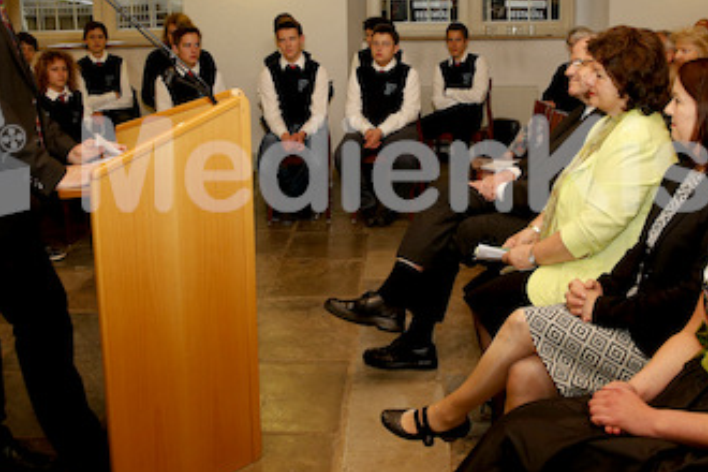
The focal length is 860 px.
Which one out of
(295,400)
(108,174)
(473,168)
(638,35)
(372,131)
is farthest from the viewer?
(372,131)

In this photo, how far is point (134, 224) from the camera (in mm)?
2018

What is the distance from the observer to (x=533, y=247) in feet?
8.48

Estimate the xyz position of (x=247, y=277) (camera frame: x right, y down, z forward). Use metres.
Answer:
(-0.29, 0.11, 2.38)

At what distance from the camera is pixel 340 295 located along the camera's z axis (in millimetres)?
4124

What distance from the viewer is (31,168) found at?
6.97 ft

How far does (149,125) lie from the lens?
2.36 metres

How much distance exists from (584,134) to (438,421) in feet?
4.54

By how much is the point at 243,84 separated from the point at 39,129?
485cm

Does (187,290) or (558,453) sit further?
(187,290)

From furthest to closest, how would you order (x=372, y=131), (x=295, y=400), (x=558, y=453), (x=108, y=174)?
(x=372, y=131)
(x=295, y=400)
(x=108, y=174)
(x=558, y=453)

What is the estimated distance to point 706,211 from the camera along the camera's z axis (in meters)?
2.07

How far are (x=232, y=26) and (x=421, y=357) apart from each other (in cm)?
456

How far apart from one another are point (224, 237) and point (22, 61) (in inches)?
27.4

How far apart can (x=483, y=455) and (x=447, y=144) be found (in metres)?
4.72

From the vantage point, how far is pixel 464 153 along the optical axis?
5.71 m

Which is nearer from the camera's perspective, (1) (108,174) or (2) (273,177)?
(1) (108,174)

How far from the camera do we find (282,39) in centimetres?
566

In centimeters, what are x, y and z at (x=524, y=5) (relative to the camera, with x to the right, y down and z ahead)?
(157, -212, 773)

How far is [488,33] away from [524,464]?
662 cm

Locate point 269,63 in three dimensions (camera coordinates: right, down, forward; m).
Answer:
(-0.58, -1.19, 5.87)

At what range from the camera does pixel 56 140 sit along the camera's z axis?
8.38 feet

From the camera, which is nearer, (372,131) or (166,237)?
(166,237)
